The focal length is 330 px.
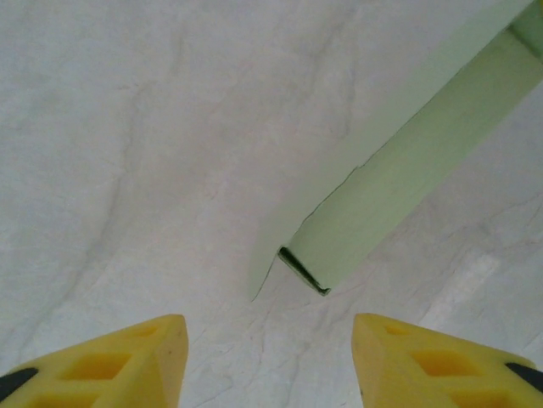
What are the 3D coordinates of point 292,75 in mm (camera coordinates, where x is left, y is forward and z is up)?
(-20, 263, 103)

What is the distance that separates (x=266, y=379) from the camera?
9.60 inches

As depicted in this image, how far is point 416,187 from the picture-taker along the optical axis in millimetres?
155

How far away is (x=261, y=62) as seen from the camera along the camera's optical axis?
265 millimetres

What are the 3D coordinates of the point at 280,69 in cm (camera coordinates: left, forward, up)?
(-1.1, 26.4, 10.8)

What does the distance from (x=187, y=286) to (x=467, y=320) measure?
209mm

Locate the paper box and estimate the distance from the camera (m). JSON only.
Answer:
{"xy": [399, 186], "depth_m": 0.154}

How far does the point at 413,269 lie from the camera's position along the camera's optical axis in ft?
0.811

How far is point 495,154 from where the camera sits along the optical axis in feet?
0.828

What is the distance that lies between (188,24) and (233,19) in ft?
0.121

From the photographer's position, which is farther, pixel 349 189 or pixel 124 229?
pixel 124 229

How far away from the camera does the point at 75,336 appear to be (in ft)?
0.825

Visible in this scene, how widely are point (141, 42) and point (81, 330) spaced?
0.232m

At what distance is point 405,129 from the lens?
0.486 feet

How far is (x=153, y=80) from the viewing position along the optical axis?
0.267 meters

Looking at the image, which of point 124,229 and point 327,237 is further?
point 124,229

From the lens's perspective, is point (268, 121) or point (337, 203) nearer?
point (337, 203)

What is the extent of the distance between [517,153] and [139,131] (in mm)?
294
